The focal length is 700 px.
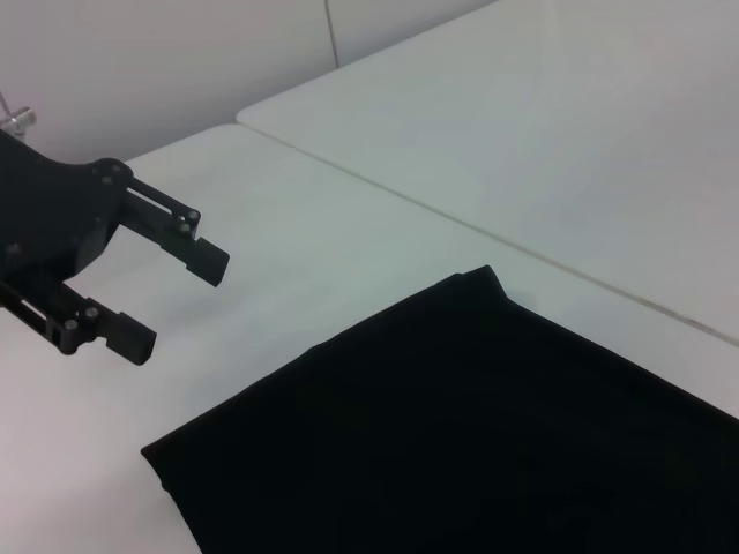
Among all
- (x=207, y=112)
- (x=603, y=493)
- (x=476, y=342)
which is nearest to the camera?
(x=603, y=493)

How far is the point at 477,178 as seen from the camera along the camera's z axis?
0.618 meters

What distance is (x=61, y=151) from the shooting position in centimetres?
81.2

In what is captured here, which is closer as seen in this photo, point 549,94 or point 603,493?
point 603,493

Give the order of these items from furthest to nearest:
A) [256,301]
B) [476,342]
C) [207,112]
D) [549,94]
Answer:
[207,112], [549,94], [256,301], [476,342]

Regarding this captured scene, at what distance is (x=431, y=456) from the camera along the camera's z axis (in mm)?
368

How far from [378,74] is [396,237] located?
1.279 ft

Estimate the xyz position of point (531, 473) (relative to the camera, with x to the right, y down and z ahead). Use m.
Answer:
(0.077, 0.097, 0.350)

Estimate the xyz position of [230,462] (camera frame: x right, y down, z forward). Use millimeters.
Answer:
(-80, 100, 386)

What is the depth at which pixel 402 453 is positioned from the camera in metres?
0.372

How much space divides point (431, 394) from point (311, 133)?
0.435 m

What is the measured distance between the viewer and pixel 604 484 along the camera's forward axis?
339mm

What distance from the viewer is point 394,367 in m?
0.427

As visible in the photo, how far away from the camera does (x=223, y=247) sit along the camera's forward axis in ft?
1.923

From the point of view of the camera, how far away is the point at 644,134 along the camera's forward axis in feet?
2.073

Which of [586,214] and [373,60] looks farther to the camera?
[373,60]

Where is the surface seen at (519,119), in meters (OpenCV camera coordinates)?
(0.142, -0.160, 0.700)

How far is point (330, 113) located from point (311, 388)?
0.455 meters

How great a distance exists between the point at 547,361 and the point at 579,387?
0.082 feet

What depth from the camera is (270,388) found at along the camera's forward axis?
0.430m

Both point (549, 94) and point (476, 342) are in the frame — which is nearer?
point (476, 342)

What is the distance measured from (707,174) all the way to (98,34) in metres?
0.635

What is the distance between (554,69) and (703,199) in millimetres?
317
